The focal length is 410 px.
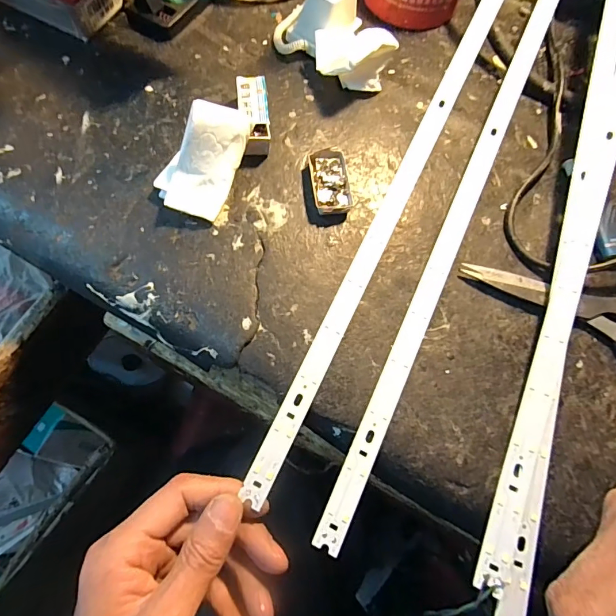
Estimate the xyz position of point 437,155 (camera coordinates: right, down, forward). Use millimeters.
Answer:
(100, -119, 314)

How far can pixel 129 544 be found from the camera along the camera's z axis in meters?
0.220

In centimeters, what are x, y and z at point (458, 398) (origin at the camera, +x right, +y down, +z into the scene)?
(9.0, 5.3, 26.3)

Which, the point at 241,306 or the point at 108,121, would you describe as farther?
the point at 108,121

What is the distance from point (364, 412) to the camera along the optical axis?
0.253m

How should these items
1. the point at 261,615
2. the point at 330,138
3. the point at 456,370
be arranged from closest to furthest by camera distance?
the point at 261,615, the point at 456,370, the point at 330,138

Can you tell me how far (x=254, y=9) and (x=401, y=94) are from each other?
15.7cm

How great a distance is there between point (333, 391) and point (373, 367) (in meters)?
0.029

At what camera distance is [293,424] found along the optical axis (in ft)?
0.814

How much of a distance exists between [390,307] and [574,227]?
132 millimetres

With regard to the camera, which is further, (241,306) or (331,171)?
(331,171)

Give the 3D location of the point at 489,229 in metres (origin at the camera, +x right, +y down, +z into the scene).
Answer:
(0.130, -0.058, 0.300)

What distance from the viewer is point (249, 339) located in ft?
0.839

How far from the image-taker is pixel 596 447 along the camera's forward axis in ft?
0.862

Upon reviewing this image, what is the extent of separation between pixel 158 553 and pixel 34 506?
2.196ft

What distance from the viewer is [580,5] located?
0.380m

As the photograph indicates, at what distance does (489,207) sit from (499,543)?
0.212 meters

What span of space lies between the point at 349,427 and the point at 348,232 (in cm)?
12.8

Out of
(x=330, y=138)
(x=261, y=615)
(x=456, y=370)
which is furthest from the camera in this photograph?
(x=330, y=138)

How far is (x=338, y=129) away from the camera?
0.310 meters

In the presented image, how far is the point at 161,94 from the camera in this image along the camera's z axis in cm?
30.2

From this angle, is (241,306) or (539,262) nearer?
(241,306)

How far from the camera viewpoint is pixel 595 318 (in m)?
0.282
